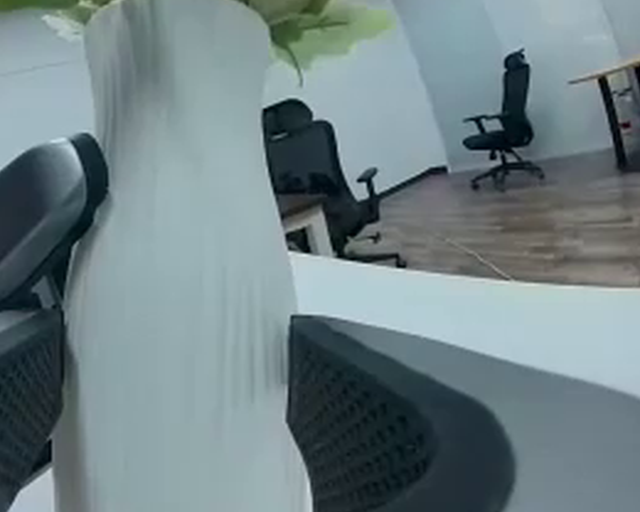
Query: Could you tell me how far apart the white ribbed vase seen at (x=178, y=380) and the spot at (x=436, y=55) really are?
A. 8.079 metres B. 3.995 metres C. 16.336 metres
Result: B
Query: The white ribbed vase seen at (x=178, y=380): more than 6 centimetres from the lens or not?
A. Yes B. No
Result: A
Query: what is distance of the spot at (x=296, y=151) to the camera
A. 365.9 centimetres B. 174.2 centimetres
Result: B
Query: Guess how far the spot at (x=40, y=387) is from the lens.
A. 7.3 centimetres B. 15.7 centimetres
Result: A
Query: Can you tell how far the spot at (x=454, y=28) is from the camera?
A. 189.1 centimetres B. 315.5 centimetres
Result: B
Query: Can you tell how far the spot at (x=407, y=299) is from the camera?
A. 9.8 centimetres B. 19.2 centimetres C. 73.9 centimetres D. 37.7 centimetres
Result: D
